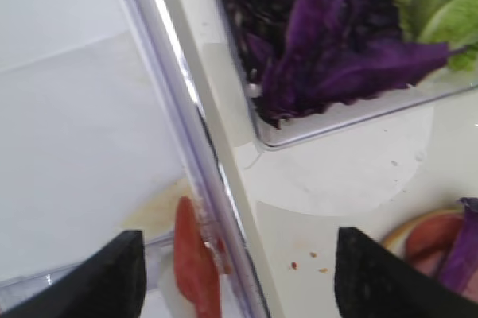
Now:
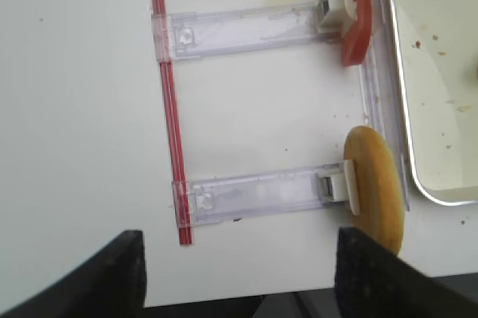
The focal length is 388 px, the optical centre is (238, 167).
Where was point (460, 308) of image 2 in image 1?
on the gripper
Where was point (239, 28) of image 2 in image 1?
hidden
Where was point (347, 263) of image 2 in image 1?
on the gripper
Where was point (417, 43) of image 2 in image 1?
[293, 264]
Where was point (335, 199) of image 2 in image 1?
out of view
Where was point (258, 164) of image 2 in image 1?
out of view
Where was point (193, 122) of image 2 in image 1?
out of view
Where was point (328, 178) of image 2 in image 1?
out of view
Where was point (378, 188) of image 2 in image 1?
out of view
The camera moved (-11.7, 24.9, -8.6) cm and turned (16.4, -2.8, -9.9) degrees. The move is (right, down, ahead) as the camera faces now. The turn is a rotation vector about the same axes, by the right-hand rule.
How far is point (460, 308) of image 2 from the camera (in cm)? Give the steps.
In image 1: it moves with the camera, so can't triangulate
Depth by eye ≈ 7.3 cm
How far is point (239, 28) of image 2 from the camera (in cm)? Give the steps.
In image 1: hidden, so can't triangulate
Depth by eye ≈ 32.8 cm
